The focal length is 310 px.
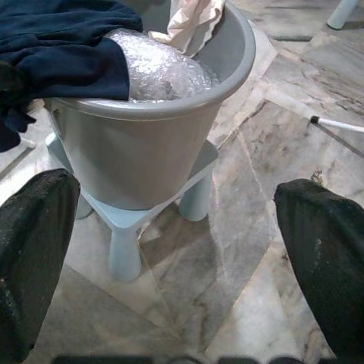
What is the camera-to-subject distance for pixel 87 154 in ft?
1.387

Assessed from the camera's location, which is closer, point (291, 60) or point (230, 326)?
point (230, 326)

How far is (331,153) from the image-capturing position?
109.5cm

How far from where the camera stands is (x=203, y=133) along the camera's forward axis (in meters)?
0.426

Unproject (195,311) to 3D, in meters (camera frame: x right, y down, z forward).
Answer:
(0.033, 0.318, 0.764)

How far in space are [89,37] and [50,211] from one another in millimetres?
313

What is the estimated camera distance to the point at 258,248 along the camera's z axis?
86.8 centimetres

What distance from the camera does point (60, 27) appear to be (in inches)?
12.93

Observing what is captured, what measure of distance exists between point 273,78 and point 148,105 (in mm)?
1091

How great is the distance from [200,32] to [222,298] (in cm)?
61.6

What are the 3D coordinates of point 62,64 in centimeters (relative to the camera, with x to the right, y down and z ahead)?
(-12.1, -11.9, 30.3)

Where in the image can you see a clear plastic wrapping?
[160, 71]

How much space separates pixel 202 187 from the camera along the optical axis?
0.765 meters

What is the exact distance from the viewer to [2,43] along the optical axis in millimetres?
306

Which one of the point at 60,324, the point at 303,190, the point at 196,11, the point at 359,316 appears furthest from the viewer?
the point at 60,324

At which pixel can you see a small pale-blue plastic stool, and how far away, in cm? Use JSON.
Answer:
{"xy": [138, 221], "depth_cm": 57.1}

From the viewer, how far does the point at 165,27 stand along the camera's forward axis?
50.7cm

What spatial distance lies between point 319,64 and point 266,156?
0.601 meters

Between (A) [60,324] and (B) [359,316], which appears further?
(A) [60,324]
